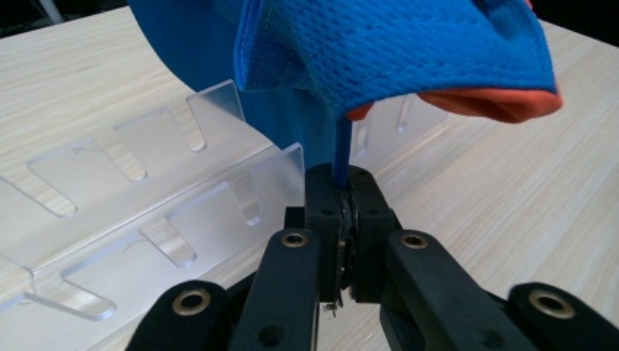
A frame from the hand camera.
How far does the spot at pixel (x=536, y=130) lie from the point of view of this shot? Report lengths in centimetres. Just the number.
25.9

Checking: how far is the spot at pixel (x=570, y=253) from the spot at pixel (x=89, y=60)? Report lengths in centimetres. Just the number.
43.3

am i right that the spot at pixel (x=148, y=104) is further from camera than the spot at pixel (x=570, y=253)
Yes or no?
yes

